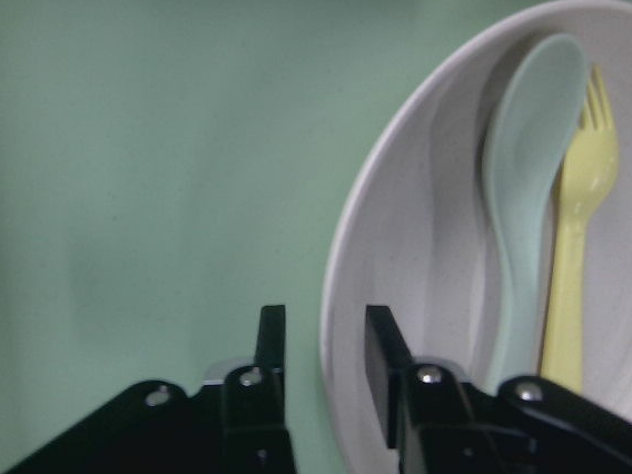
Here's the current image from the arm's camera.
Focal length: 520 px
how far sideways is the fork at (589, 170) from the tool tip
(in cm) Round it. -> Right: 9 centimetres.
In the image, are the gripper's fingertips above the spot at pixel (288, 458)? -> Yes.
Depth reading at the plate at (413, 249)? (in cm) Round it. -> Roughly 16 centimetres.
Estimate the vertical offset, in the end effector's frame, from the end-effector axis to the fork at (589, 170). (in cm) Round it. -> Up: 5 centimetres.
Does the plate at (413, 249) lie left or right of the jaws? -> Right.
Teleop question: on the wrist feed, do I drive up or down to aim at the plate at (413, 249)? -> Up.
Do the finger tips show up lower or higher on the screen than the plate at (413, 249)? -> Lower.
